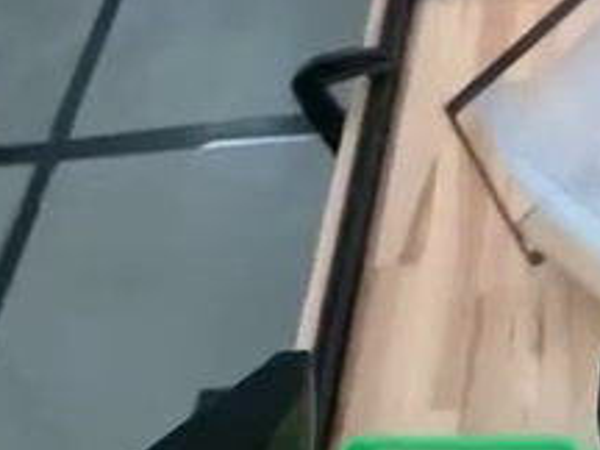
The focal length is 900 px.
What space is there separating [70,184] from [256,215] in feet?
1.993

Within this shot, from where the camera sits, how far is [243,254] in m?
1.962

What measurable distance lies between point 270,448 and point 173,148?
2202 millimetres

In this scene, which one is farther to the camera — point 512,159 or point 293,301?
point 293,301

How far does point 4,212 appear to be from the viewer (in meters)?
2.413

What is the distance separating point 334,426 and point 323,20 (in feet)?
5.717

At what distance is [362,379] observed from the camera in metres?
0.664

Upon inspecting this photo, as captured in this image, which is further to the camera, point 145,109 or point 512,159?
point 145,109

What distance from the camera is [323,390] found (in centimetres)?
65.9

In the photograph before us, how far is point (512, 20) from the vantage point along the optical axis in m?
0.788

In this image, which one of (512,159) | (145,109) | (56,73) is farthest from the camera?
(56,73)

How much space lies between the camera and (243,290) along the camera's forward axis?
1.909 meters

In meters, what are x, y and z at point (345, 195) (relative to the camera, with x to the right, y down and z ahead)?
(0.040, -0.024, 0.747)

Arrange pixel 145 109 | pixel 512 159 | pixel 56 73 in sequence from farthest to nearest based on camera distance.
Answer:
1. pixel 56 73
2. pixel 145 109
3. pixel 512 159

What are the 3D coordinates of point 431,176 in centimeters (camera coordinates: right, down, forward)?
(11.0, -4.0, 73.4)

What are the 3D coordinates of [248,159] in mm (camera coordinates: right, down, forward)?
(-114, -151, 2114)

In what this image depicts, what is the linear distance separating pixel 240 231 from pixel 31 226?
2.095 ft

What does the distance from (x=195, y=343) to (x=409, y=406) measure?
129.4cm

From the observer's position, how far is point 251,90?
7.345 ft

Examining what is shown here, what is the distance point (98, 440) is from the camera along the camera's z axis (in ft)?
6.142

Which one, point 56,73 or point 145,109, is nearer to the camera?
point 145,109

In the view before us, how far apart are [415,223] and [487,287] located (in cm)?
8.9

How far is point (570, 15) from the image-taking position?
757 mm
